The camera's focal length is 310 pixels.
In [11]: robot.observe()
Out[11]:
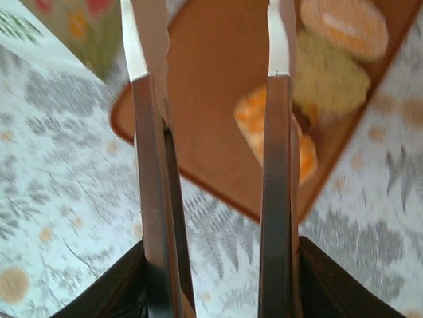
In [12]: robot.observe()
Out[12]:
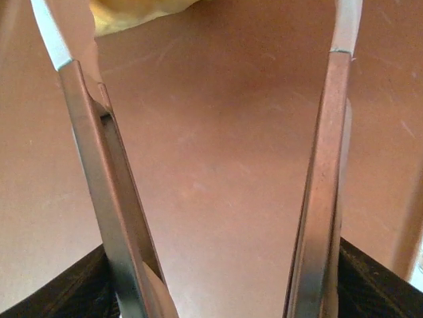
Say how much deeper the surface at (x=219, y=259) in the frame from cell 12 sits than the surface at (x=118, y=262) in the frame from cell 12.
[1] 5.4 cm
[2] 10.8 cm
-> [2]
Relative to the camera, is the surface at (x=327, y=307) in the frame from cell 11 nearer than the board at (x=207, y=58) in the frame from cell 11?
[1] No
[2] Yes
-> [2]
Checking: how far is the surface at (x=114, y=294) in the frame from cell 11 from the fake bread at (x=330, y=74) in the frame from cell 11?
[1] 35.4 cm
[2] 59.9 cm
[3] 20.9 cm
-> [1]
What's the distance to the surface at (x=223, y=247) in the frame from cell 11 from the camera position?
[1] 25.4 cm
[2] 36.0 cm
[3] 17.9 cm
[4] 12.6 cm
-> [2]
